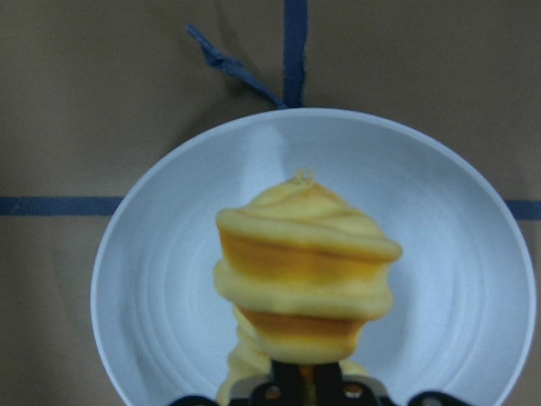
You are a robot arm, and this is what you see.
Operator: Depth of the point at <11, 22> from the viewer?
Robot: About 18.3 centimeters
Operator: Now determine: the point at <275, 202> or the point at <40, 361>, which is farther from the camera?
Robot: The point at <40, 361>
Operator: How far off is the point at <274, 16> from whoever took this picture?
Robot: About 17.6 centimeters
